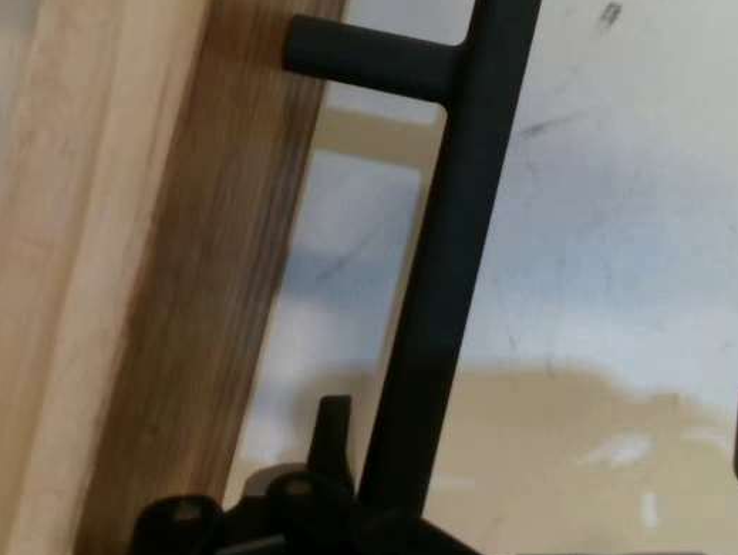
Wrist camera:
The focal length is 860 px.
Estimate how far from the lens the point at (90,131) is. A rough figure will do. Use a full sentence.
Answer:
From the viewpoint of this photo, the point at (90,131) is 11 cm away.
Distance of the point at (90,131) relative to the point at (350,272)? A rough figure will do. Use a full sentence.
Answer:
From the point at (350,272) to the point at (90,131) it is 16 cm.
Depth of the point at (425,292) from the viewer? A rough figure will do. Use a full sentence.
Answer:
The range from the camera to the point at (425,292) is 16 cm.
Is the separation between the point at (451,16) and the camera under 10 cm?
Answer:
no
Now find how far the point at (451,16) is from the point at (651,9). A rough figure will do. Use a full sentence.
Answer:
distance from the point at (651,9) to the point at (451,16) is roughly 6 cm
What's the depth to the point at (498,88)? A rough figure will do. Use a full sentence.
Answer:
Seen from the camera, the point at (498,88) lies at a depth of 16 cm.
